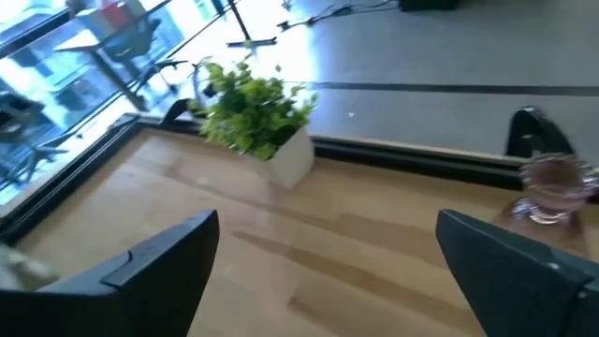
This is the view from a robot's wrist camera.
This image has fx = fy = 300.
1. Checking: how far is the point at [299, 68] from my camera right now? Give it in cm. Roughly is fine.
253 cm.
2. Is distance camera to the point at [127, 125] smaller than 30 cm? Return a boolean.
False
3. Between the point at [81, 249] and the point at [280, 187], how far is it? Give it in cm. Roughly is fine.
32 cm.
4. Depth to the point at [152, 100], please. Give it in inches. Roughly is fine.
120 in.
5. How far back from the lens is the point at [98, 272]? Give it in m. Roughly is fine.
0.06 m.
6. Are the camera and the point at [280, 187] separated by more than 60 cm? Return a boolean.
False
